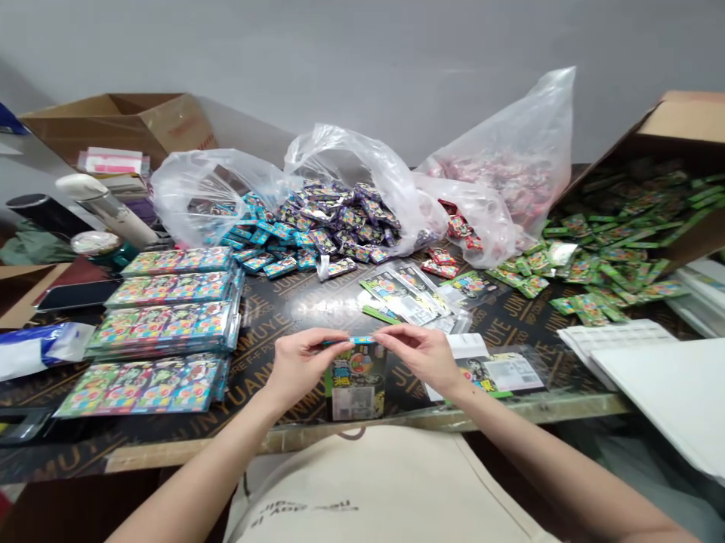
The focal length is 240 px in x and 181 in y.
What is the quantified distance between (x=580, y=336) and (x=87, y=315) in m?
1.039

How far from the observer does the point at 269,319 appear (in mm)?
489

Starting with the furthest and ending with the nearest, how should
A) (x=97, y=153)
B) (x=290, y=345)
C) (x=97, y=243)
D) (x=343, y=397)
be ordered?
(x=97, y=153), (x=97, y=243), (x=343, y=397), (x=290, y=345)

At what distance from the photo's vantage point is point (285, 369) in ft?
0.825

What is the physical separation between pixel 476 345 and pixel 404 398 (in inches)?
7.59

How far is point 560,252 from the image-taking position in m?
0.610

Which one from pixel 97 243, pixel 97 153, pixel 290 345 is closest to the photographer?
pixel 290 345

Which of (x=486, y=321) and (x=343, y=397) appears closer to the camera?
(x=343, y=397)

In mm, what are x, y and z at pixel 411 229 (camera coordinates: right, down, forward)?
(118, -137, 588)

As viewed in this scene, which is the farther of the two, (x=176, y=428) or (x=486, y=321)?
(x=486, y=321)

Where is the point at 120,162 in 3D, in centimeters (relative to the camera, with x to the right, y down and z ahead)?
(-61.7, -36.7, 55.8)

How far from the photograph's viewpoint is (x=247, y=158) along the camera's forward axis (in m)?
0.530

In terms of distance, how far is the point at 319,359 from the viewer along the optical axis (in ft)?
0.890

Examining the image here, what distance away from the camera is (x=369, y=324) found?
0.504 meters

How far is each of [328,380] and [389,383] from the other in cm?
14.1

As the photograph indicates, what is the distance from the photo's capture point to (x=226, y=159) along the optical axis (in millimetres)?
453

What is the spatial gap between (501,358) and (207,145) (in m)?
1.218

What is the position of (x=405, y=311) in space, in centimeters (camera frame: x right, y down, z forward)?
(9.1, 11.5, 52.2)

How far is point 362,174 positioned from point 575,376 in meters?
0.881

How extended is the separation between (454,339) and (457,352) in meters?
0.031

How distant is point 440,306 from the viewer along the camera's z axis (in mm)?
543

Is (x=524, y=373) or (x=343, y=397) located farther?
(x=524, y=373)

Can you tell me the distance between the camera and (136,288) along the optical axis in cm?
40.4
